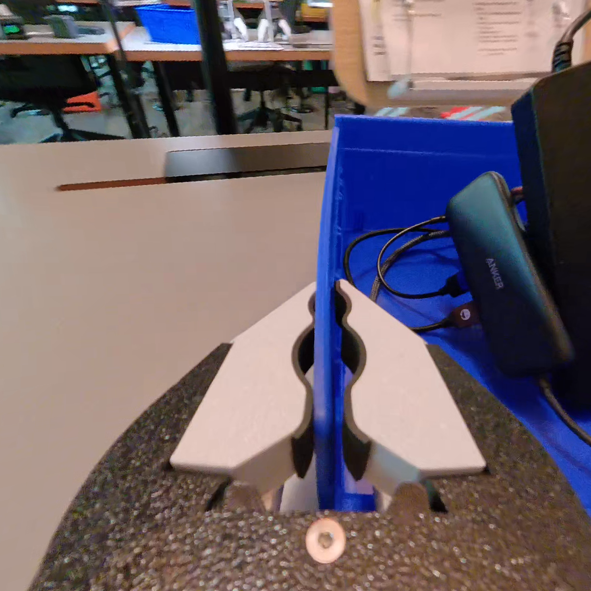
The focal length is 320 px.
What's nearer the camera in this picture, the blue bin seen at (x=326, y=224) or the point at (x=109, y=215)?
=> The blue bin seen at (x=326, y=224).
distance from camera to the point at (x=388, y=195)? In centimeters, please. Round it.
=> 31 cm.
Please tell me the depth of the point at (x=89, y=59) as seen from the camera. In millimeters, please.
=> 1512 mm.
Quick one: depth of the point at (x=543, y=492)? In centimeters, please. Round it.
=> 5 cm.
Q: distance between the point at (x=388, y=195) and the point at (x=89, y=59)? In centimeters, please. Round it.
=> 175 cm.
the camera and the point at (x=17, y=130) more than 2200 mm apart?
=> Yes.
